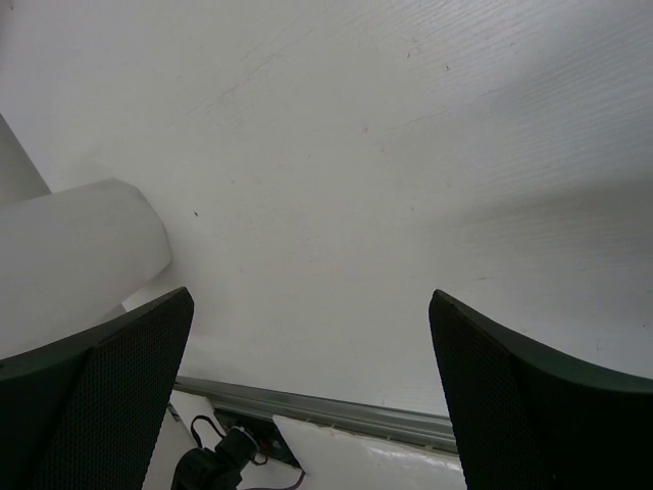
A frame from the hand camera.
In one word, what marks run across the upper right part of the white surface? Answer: Lines
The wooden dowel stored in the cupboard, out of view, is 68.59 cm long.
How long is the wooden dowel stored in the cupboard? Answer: The wooden dowel is 68.59 cm long.
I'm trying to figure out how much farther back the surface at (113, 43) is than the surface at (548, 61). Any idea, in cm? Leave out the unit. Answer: 21.7
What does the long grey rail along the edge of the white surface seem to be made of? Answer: Bare metal, possibly aluminium
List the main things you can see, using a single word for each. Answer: Tabletop, gripper, rail, cable
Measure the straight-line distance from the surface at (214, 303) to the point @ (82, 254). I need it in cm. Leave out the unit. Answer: 18.7
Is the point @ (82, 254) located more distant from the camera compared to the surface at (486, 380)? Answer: yes
